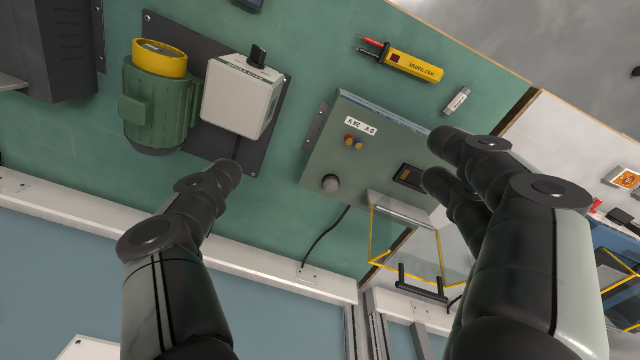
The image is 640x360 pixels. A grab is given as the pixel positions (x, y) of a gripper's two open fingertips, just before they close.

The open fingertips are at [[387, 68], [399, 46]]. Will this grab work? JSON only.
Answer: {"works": true}

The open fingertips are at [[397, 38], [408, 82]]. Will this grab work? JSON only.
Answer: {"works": true}

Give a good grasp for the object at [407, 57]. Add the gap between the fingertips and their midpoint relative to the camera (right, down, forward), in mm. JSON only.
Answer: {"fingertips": [[391, 72], [403, 44]], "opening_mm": 48, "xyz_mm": [145, -227, 439]}

